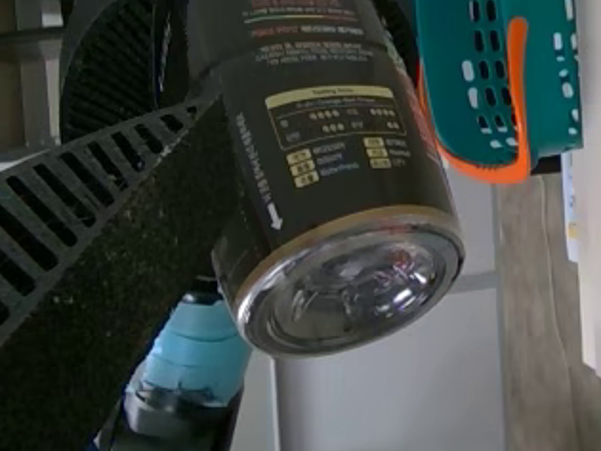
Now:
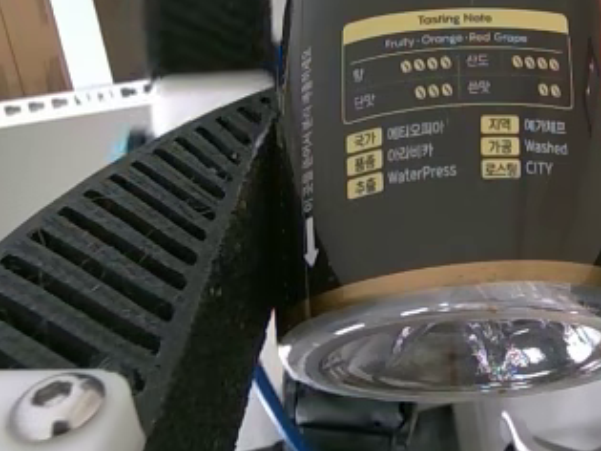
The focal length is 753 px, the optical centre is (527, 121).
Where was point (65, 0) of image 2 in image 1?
out of view
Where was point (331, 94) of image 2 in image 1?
moved
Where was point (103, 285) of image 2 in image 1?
on the gripper
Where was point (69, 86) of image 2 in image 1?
out of view
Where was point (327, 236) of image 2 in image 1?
moved
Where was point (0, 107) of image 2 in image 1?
out of view
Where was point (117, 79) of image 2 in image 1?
out of view
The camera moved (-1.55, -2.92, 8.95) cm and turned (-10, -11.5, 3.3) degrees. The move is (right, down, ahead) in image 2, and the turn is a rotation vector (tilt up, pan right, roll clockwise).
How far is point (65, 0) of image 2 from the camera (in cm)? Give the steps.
In image 1: out of view, so can't triangulate
Estimated depth: about 104.9 cm
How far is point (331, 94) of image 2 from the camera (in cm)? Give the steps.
In image 1: it moved, so can't triangulate
Estimated depth: about 10.1 cm
